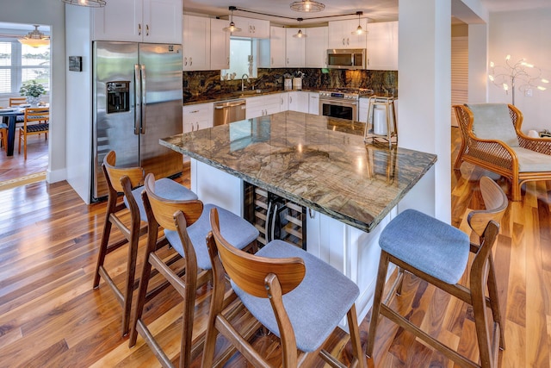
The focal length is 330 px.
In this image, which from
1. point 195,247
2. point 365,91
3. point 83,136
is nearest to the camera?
point 195,247

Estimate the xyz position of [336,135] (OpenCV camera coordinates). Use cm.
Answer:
(44, -35, 236)

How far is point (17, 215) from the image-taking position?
127 inches

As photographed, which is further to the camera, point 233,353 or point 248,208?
point 248,208

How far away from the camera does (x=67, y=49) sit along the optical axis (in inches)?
148

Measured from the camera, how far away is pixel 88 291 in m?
2.18

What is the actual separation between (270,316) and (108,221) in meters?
1.40

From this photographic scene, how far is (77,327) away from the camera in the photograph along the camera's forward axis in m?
1.88

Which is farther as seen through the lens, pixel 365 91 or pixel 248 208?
pixel 365 91

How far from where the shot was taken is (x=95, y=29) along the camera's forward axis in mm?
3248

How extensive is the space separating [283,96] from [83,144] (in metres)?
3.78

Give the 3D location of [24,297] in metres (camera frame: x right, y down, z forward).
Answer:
(-1.62, 0.73, 2.11)

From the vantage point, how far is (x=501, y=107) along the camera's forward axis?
4.41m

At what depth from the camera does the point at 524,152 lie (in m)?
4.02

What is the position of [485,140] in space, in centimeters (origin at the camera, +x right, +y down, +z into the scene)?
(255, -52, 398)

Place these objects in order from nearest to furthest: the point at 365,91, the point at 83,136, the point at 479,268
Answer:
the point at 479,268 → the point at 83,136 → the point at 365,91

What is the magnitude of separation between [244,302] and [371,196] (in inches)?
25.6

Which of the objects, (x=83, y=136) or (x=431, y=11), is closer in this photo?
(x=431, y=11)

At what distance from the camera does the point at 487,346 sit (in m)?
1.33

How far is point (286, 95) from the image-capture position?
6.42 m

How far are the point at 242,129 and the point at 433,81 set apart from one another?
139 centimetres

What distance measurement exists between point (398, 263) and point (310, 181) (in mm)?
550

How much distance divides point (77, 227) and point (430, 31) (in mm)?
3290
